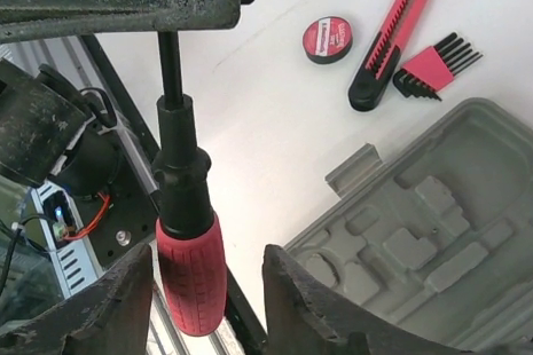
**On a centred gripper, which side is a bumper pad against the cutter least needed, left or right?**
Left.

**Would panning the wrist camera slightly left bring the cutter nearer the image centre?**
No.

